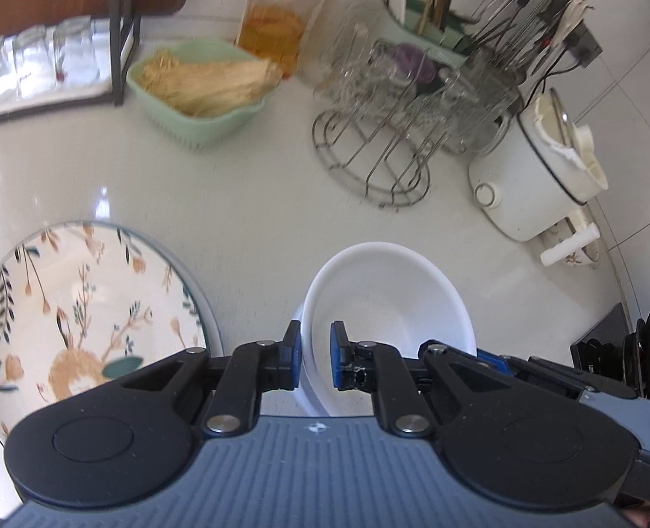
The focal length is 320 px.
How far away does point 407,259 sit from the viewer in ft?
0.63

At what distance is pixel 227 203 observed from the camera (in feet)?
0.94

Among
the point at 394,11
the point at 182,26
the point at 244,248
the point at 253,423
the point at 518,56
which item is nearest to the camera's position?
the point at 253,423

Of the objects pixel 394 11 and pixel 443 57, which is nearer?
pixel 394 11

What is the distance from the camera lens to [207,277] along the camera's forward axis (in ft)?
0.82

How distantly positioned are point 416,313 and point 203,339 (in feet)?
0.45

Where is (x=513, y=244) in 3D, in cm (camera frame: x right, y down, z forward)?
(30.0, -2.9, 44.6)

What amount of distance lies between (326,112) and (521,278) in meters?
0.37

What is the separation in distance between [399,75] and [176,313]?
30.7 centimetres

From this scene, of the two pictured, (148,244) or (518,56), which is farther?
(518,56)

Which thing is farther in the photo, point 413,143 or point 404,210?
point 413,143

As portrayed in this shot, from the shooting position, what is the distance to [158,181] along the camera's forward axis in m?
0.27

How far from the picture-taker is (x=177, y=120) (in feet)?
0.77

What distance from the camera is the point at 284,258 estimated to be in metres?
0.29

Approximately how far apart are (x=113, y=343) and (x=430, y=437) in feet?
0.67

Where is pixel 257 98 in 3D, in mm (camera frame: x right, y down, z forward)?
(-63, -153, 265)

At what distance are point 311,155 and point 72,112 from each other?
0.30m

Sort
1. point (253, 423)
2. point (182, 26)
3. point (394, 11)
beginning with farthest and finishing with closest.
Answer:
point (182, 26) > point (394, 11) > point (253, 423)

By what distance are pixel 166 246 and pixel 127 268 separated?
0.06 metres

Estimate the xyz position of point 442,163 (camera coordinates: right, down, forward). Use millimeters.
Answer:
(182, -153, 453)

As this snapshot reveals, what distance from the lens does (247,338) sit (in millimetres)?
244

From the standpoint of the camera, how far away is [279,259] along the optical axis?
0.28m

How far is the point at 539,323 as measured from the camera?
1.307 ft
